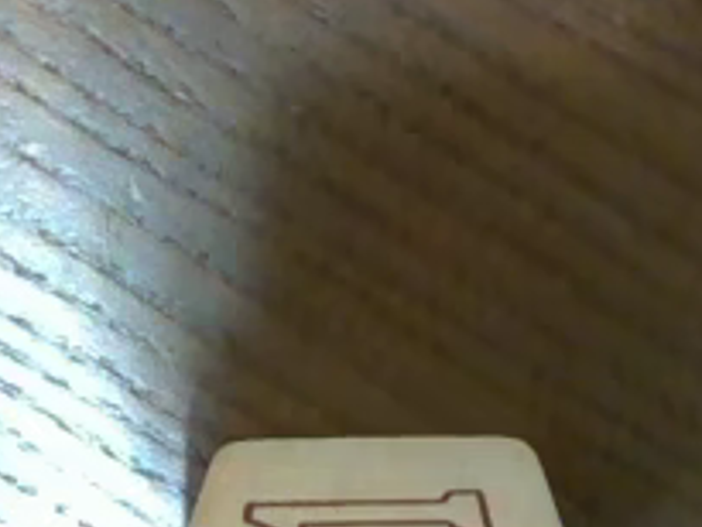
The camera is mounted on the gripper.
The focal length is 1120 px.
Looking through the camera, the point at (x=535, y=415) is about 10.1 cm away.
Looking through the camera, the point at (x=385, y=525) is about 8.3 cm away.
Looking through the camera, the point at (x=193, y=282) is about 9.9 cm away.
Looking through the camera, the point at (x=686, y=436) is about 10.2 cm away.
Looking through the camera, the point at (x=559, y=241) is about 9.7 cm away.
Looking through the camera, the point at (x=299, y=330) is about 10.0 cm away.
The estimated depth of the point at (x=39, y=83) from the camera is 9.4 cm.
In the real scene, the point at (x=299, y=330) and the point at (x=39, y=83) are separated by 3.1 cm, point to point.
